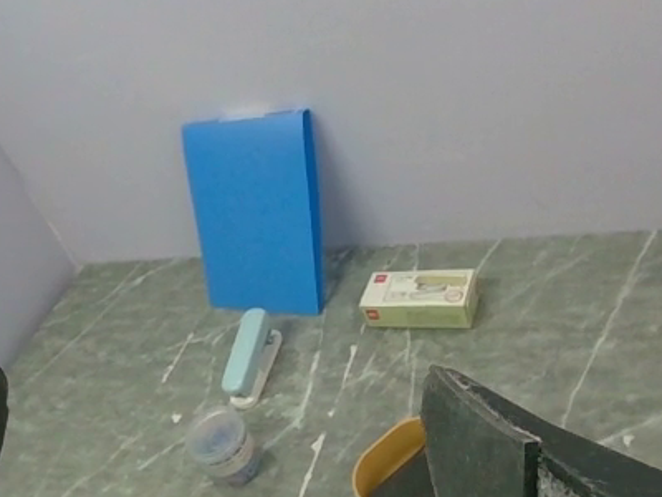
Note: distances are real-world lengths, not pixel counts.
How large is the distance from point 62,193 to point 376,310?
523mm

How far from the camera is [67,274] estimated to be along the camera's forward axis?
1.099 m

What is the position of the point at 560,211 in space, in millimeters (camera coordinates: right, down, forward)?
(234, -37, 786)

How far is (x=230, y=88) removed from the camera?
0.811 meters

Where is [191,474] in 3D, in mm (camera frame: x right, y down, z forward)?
(-141, 227, 696)

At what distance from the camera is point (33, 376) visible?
90.7cm

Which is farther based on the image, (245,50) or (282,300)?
(282,300)

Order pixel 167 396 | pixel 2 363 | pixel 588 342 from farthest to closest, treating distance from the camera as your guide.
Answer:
pixel 2 363
pixel 167 396
pixel 588 342

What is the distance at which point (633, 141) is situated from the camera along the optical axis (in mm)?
718

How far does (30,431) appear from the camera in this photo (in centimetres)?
82.6

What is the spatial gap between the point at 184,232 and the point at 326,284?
24.1 centimetres

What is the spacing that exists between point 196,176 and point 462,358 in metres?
0.375

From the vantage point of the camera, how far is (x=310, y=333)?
80.3cm

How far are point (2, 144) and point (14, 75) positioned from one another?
0.439ft

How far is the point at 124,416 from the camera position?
794 mm

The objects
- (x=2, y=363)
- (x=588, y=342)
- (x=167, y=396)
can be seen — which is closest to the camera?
(x=588, y=342)

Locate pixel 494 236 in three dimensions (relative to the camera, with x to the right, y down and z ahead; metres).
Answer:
(0.178, -0.012, 0.832)

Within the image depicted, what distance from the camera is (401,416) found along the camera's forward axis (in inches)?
26.65

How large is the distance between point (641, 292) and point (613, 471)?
0.664 metres

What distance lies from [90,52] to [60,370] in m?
0.404

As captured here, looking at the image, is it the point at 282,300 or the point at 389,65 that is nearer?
the point at 389,65

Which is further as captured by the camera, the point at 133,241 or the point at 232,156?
the point at 133,241

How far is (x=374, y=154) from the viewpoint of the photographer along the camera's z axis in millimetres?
811
